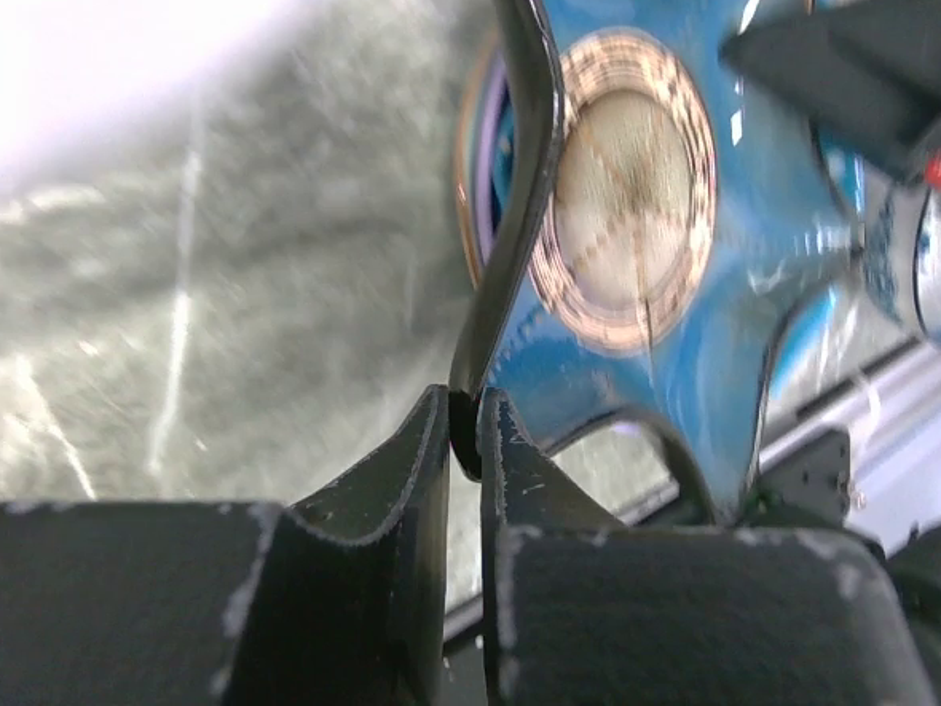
> Approach-axis distance from fingertips to the small blue-patterned cup, please. No need to be exact.
approximately 21 cm
> teleop check: sideways distance from claw to the small blue-patterned cup? No need to be exact.
28 cm to the right
